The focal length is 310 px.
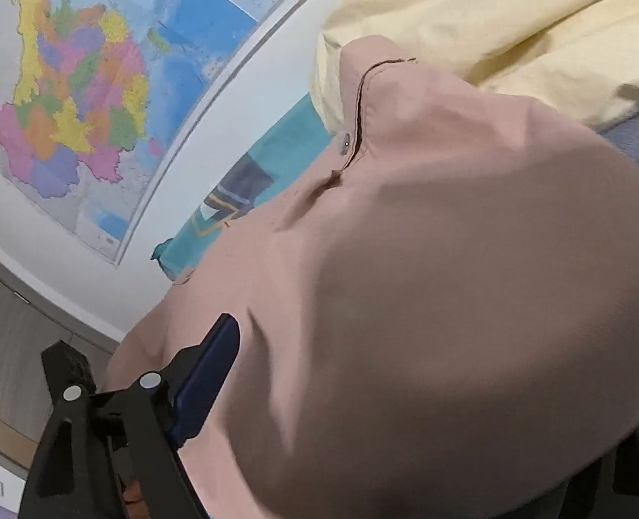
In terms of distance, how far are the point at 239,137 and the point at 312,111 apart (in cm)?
12.7

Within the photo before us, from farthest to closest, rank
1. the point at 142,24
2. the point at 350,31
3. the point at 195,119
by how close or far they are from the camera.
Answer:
the point at 195,119 > the point at 142,24 > the point at 350,31

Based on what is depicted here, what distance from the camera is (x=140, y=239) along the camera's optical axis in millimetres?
654

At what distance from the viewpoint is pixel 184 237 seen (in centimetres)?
60.4

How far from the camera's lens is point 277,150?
0.42m

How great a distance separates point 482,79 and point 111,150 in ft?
1.91

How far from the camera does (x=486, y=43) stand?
118 millimetres

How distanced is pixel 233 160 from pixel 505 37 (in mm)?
429

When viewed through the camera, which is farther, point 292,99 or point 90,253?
point 90,253

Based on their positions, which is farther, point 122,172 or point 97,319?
point 97,319

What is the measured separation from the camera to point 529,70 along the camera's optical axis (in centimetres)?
10.2

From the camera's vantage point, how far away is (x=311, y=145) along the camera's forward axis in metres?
0.40

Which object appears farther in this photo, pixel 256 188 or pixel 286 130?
pixel 256 188

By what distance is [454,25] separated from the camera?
12.8 cm

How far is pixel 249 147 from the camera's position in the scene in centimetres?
44.0

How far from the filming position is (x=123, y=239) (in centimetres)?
66.1

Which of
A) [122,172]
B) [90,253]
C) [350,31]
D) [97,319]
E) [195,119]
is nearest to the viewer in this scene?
[350,31]

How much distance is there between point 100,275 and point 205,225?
0.59 m

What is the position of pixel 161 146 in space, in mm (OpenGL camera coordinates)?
(-268, 184, -443)

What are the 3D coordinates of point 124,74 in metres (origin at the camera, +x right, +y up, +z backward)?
(-0.301, 0.271, -0.332)

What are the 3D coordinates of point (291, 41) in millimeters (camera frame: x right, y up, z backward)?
(-38, 263, -305)

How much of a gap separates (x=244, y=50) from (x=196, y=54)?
2.73 inches

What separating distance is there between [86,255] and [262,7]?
855mm
